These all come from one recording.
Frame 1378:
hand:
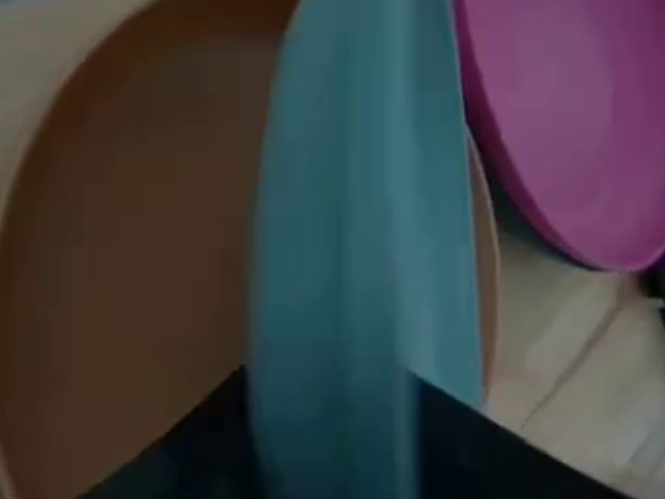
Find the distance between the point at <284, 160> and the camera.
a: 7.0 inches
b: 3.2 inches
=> b
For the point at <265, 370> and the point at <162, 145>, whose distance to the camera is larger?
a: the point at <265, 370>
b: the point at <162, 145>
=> b
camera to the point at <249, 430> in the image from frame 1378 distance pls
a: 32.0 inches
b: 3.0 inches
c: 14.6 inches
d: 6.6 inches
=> b
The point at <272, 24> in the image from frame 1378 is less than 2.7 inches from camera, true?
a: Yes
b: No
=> b
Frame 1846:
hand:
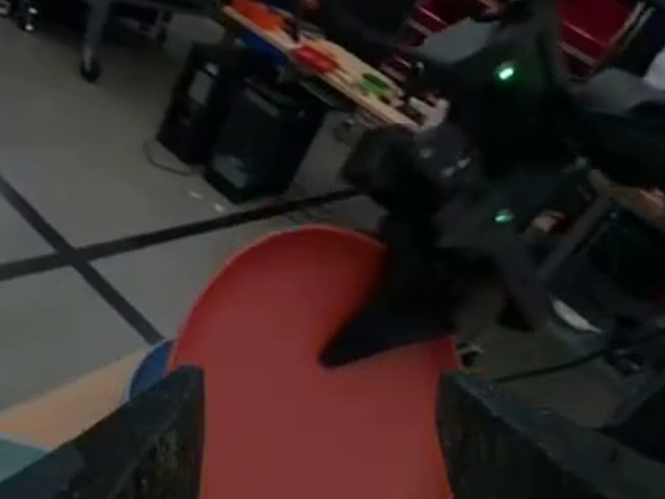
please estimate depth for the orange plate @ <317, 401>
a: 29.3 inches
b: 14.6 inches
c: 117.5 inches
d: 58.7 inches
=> b
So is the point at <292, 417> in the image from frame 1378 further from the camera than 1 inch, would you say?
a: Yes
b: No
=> a
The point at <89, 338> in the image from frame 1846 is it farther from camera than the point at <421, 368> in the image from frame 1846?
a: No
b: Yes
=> b
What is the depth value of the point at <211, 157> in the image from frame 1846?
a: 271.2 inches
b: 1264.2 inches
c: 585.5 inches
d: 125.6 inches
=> d
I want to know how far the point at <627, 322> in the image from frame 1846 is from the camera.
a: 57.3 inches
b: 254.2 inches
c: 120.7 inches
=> c
